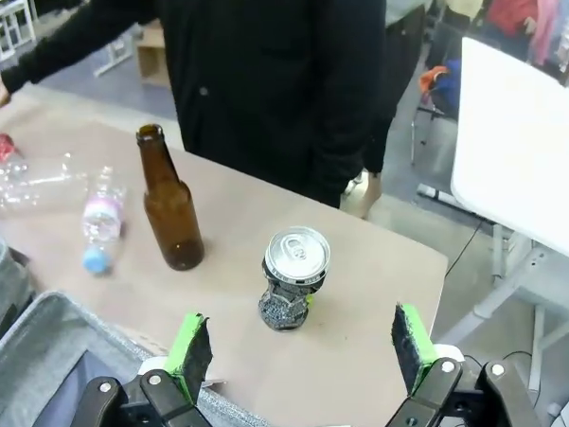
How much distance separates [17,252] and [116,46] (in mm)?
3709

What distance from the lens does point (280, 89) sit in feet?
1.62

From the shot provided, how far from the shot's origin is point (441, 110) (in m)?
2.19

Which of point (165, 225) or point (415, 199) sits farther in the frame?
point (415, 199)

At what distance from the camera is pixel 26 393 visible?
27.5cm

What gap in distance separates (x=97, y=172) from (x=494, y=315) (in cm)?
158.4

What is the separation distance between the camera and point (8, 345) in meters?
0.25

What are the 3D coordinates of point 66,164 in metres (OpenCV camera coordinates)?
(-0.405, -0.094, 0.547)

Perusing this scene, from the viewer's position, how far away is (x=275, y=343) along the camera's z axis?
36.7 centimetres

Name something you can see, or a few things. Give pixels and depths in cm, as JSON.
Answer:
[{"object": "black can", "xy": [292, 278], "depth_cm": 28.7}]

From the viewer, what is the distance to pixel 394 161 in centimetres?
204.3

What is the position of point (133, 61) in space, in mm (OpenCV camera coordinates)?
(-1576, -1604, 3122)

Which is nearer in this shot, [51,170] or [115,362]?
[115,362]

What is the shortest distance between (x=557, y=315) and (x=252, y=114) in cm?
165.3

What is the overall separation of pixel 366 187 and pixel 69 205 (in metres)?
1.44

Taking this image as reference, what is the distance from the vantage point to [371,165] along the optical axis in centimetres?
153.7

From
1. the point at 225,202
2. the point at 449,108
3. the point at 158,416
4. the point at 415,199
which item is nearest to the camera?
the point at 158,416

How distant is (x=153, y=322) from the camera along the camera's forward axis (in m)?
0.37
